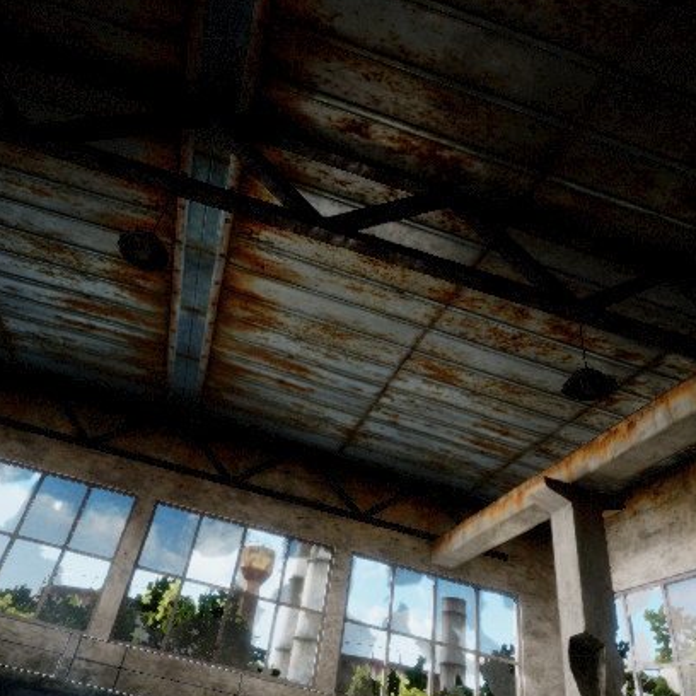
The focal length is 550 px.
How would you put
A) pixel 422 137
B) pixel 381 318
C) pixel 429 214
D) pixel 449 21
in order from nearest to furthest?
pixel 449 21 → pixel 422 137 → pixel 429 214 → pixel 381 318

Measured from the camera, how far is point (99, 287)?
8757 mm

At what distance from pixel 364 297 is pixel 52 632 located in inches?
299

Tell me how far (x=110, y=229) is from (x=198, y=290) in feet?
5.22

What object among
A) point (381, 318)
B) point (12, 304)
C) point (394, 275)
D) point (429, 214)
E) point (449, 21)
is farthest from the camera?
point (12, 304)

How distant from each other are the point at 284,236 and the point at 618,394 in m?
5.85

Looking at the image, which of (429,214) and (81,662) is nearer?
(429,214)

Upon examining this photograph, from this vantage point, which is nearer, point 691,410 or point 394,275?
point 691,410

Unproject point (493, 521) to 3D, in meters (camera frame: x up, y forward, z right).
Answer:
(-3.04, 9.60, 2.48)

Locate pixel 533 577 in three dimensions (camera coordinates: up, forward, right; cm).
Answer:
(-499, 1196, 394)

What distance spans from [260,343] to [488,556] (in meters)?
6.93

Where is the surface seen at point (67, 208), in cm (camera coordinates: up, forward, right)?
(197, 754, -402)

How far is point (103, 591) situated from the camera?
9.10 meters

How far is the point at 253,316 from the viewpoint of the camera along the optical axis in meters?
8.90

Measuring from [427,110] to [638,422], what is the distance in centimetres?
454

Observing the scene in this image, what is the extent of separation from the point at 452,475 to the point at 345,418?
2901 millimetres

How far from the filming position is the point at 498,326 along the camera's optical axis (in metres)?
8.33

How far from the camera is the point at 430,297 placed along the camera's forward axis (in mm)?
8065

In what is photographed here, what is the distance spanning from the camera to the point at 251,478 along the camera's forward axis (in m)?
11.2

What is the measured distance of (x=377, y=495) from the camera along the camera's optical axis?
11898 millimetres

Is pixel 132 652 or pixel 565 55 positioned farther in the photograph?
pixel 132 652

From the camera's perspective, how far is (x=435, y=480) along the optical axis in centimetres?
1231

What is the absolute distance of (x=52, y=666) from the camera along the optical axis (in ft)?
26.8
